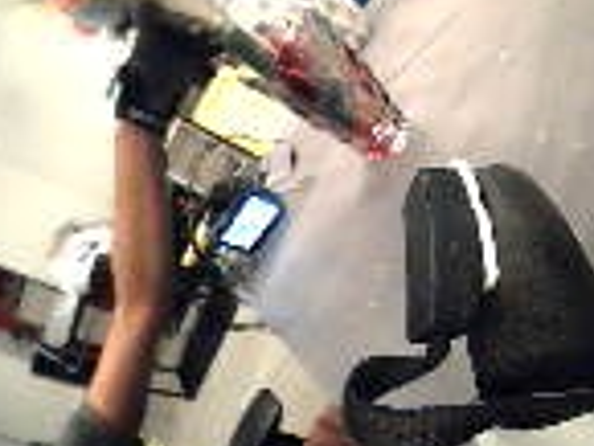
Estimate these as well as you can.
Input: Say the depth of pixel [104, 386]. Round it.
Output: 33 cm.
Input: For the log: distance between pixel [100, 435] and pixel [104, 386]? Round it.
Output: 6 cm.
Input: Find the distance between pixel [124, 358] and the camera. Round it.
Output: 34 cm.
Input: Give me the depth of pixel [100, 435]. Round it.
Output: 30 cm.
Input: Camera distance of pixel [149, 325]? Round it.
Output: 36 cm.
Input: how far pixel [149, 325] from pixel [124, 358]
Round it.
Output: 5 cm.
